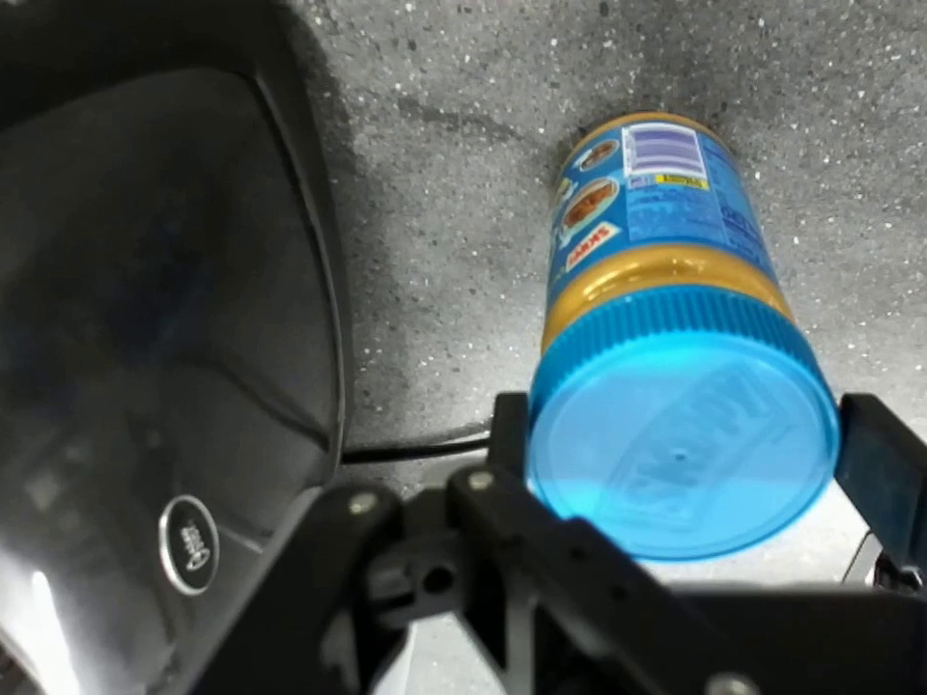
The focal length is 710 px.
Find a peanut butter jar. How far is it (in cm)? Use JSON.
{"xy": [669, 212], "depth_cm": 20.0}
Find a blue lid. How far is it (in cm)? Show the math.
Position in the image: (685, 454)
Endpoints: (677, 559), (692, 286)
Size in pixels = √((692 - 677)² + (559 - 286)²) = 273 px
Physical size ≈ 6.7 cm
Depth = focal length · physical size / size in pixels = 710 · 6.7 / 273 = 17.4 cm
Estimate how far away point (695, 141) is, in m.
0.241
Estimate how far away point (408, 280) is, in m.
0.316
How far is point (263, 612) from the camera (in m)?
0.089
